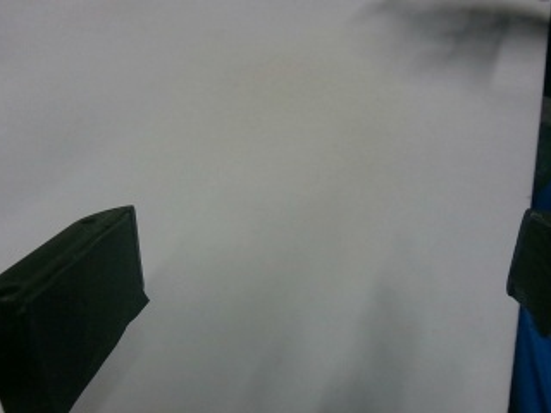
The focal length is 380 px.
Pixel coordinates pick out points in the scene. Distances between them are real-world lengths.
**How distant is the spot at <124, 238> from the spot at <52, 362>? Tell me briefly.**
~0.028 metres

**Please identify which of the spot at <438, 358> and the spot at <42, 240> is nearest the camera. Tell me briefly.**
The spot at <438, 358>.

**how far is the spot at <438, 358> from the spot at <42, 240> in real life
Tell me briefly.**
Somewhere around 0.181 metres.

**Please estimate how far the spot at <131, 183> lies from the spot at <166, 64>. Tell me briefly.**
I get 0.123 metres.

**Please report the distance between the lens and the spot at <52, 362>. Tell me briefly.**
It's roughly 0.063 metres from the lens.

